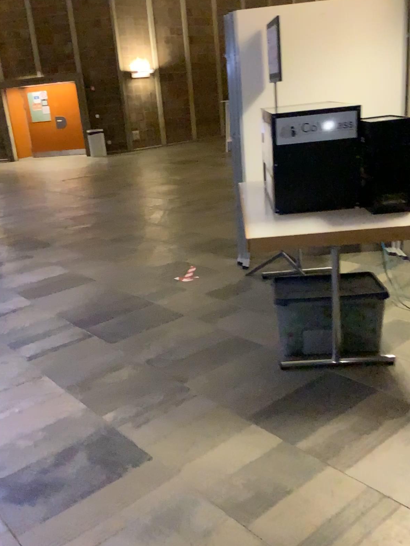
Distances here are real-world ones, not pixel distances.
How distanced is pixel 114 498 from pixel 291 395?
99 centimetres

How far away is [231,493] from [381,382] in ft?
3.46

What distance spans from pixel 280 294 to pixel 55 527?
1.68 metres

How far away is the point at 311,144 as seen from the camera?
2876 mm

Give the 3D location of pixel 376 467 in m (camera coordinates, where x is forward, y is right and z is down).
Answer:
(2.07, 0.65, 0.73)

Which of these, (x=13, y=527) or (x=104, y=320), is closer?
(x=13, y=527)

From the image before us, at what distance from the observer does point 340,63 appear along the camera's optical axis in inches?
165

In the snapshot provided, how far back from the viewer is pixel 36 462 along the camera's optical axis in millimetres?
2248

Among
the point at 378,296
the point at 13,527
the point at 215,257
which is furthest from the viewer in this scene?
the point at 215,257

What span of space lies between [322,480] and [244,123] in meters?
3.03

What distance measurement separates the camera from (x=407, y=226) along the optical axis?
2.60 m

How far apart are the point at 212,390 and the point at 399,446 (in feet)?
3.01

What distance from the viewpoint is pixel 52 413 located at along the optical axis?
2.62m

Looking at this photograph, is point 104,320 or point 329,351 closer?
point 329,351

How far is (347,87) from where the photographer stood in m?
4.24

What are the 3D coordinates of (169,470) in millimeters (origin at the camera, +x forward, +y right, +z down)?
(2146, -141, 778)

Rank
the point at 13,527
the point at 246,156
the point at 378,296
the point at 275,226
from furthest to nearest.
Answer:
1. the point at 246,156
2. the point at 378,296
3. the point at 275,226
4. the point at 13,527

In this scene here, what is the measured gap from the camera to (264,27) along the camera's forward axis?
4140mm

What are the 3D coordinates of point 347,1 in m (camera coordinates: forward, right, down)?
(4.08, 1.04, -1.98)

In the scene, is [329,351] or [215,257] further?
[215,257]

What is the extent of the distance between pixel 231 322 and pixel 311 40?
2.24m

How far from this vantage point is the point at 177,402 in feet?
8.64

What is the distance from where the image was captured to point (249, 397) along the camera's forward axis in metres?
2.63
